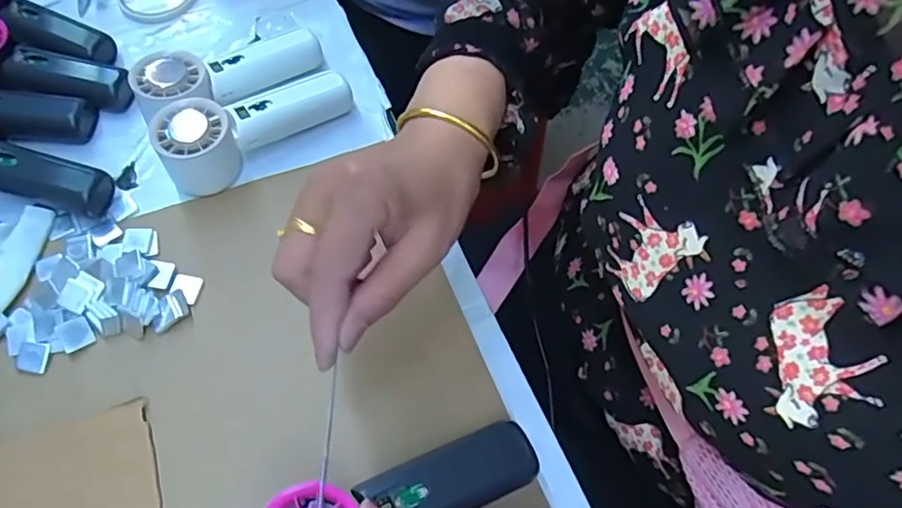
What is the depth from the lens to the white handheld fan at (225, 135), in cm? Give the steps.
Edge pixels: (163, 167), (342, 77)
Actual size parallel to the image plane ≈ 15.6 cm
Size in pixels = √((342 − 163)² + (167 − 77)²) = 200 px
Focal length ≈ 590 px
Depth = focal length × actual size ÷ size in pixels = 590 × 15.6 ÷ 200 = 46.0 cm
